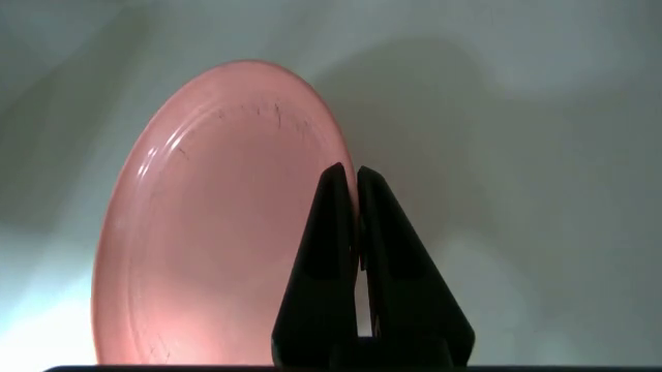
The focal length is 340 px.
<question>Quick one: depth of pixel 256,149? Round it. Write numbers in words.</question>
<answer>Six inches</answer>
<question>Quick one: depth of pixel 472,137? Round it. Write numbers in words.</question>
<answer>Seven inches</answer>
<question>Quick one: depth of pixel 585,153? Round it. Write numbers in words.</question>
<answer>Six inches</answer>
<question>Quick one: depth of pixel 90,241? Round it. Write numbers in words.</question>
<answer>Nine inches</answer>
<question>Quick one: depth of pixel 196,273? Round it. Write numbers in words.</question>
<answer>Seven inches</answer>
